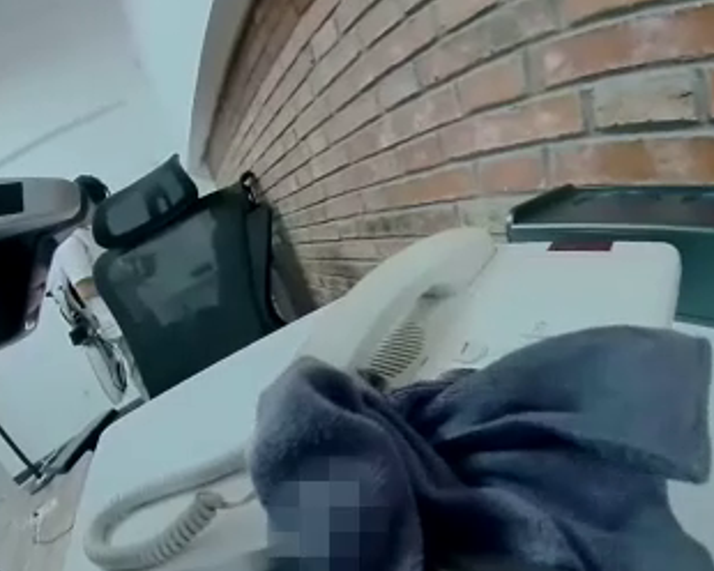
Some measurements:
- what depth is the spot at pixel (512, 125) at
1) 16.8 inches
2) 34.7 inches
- 1)
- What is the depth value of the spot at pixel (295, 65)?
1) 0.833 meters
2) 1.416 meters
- 1)
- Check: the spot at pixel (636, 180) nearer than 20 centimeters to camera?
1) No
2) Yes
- 1)
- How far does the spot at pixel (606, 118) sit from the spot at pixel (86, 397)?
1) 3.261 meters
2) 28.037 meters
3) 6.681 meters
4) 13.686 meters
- 1)
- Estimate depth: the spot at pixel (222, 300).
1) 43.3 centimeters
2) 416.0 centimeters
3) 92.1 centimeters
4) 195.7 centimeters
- 3)
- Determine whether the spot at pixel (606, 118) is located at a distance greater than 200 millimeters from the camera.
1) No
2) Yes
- 2)
